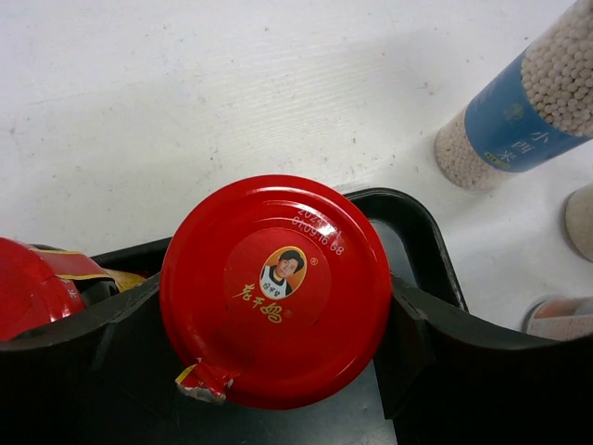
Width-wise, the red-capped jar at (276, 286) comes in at 0.064 metres.
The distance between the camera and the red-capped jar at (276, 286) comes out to 0.100 metres.
